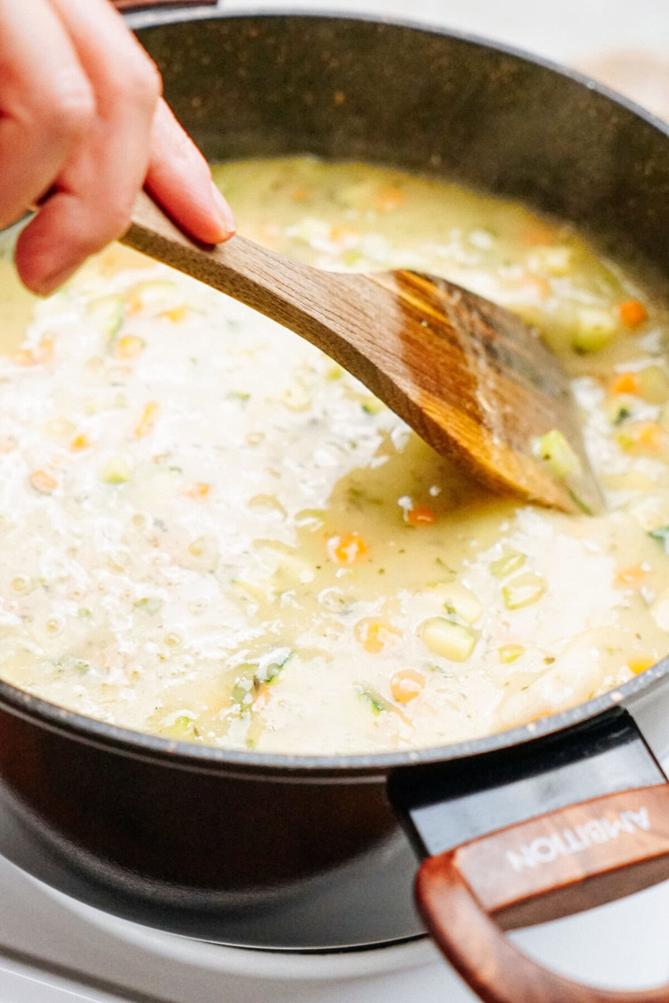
I want to know how far the wooden spoon is from the camera. Measure in millimetres.
Answer: About 485 mm
